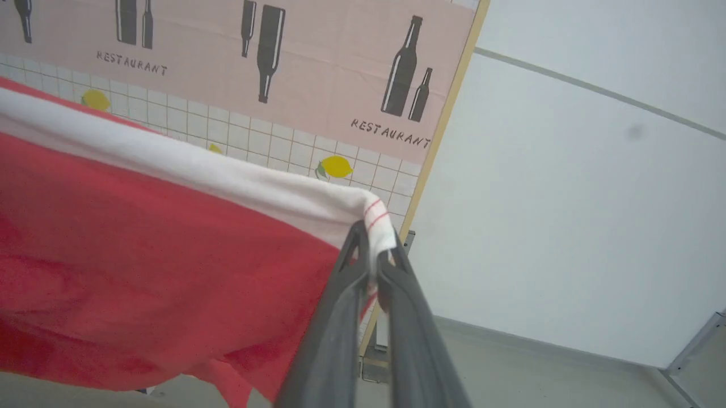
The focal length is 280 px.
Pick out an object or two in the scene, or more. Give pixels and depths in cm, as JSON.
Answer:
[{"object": "tiled wall", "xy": [272, 141], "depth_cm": 63.0}]

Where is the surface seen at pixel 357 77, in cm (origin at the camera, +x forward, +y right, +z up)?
(56.8, -1.3, 25.5)

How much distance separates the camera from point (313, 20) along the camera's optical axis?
0.537 m

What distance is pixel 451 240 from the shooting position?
849 mm

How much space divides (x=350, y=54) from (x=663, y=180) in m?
0.879

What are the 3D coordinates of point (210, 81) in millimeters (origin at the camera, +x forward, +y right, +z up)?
(596, -329, 261)

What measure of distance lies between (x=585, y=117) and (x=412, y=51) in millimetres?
488

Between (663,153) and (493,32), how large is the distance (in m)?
0.554

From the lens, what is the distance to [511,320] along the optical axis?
3.042 feet

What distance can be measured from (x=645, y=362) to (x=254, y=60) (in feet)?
5.023

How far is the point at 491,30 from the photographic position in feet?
2.035

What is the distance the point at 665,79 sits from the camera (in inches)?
24.26

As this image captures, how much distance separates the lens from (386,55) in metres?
0.549

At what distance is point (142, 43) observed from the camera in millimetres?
577

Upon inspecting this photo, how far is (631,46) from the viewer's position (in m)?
0.601

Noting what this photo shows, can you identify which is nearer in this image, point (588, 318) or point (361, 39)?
point (361, 39)

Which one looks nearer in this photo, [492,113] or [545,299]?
[492,113]

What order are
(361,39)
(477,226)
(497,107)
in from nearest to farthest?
1. (361,39)
2. (497,107)
3. (477,226)
